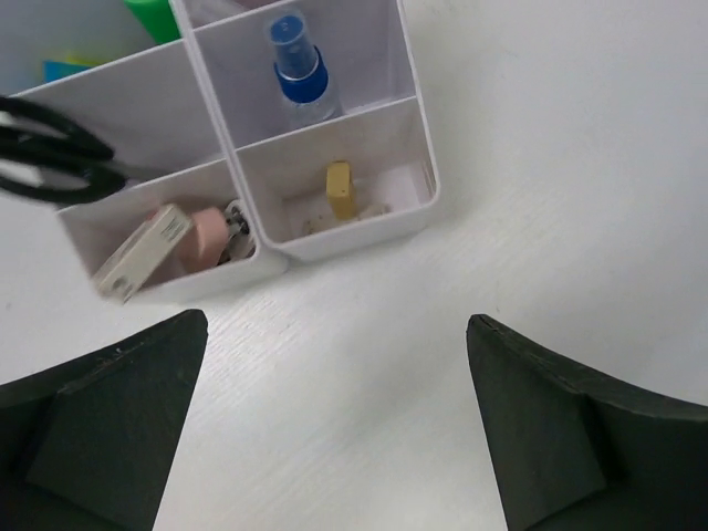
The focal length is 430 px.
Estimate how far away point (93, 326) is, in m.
0.30
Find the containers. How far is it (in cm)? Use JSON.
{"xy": [356, 233], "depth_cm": 23.3}
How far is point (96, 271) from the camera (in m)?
0.23
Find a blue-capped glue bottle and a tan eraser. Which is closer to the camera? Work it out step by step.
Blue-capped glue bottle: at (297, 70), depth ≈ 18.2 cm
Tan eraser: at (340, 188), depth ≈ 24.6 cm
Comparison: 18.2 < 24.6
Answer: blue-capped glue bottle
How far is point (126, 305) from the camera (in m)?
0.30
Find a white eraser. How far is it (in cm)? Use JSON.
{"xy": [142, 253], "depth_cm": 21.2}
